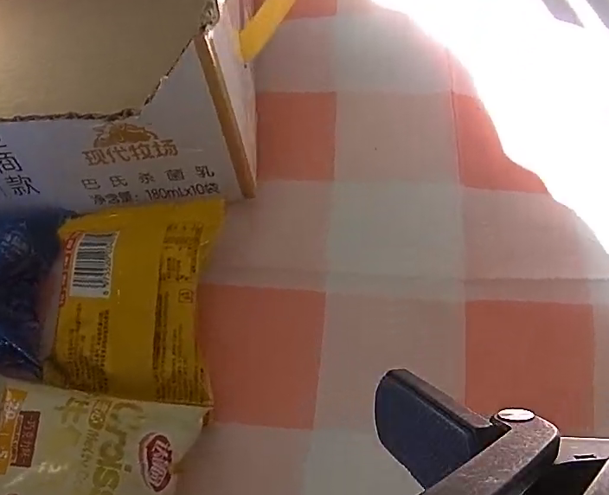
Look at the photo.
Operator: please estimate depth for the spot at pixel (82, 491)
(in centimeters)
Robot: around 18.0 centimeters
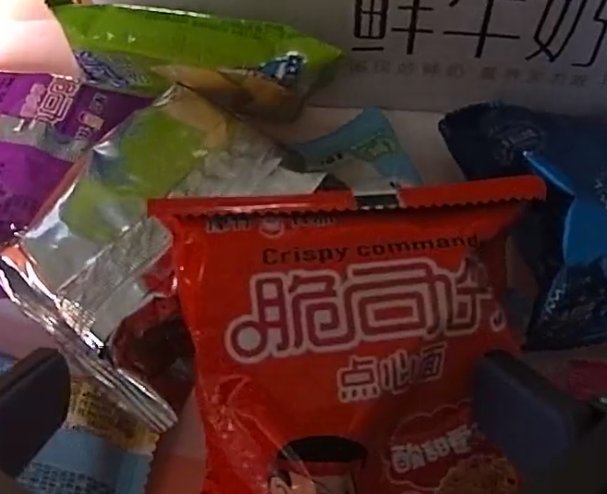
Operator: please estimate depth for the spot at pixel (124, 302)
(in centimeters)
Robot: around 15.6 centimeters
